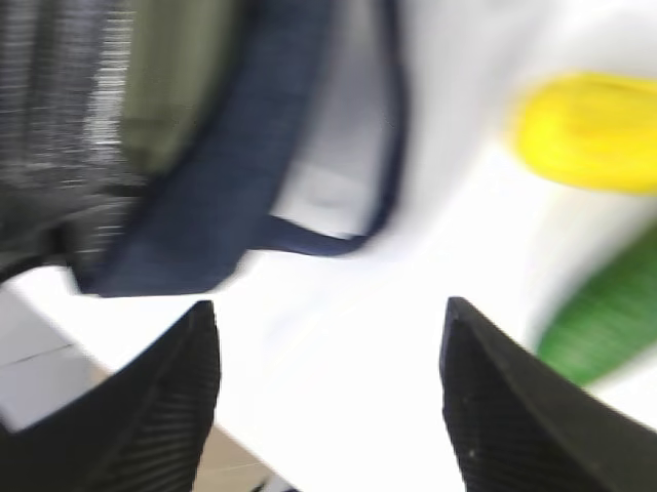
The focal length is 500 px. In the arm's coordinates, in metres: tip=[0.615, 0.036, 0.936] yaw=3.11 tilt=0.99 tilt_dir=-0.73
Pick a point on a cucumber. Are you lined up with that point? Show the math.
Cucumber: pixel (606, 309)
Spot straight below the gripper: (588, 315)
Gap right in the image ≈ 0.008 m
Gap up in the image ≈ 0.003 m
Image right, in the arm's axes = (cos(yaw), sin(yaw)) = (cos(3.11), sin(3.11)) = (-1.000, 0.032)
Image up, in the arm's axes = (-sin(yaw), cos(yaw)) = (-0.032, -1.000)
Move = gap right × image right + gap up × image up = 0.008 × (-1.000, 0.032) + 0.003 × (-0.032, -1.000) = (-0.008, -0.003) m
Target = tip + move = (0.615, 0.036) + (-0.008, -0.003) = (0.607, 0.033) m
Length of the move = √((-0.008)² + (-0.003)²) = 0.009 m
Lined up (within 0.02 m)? 0.009 < 0.02, so yes
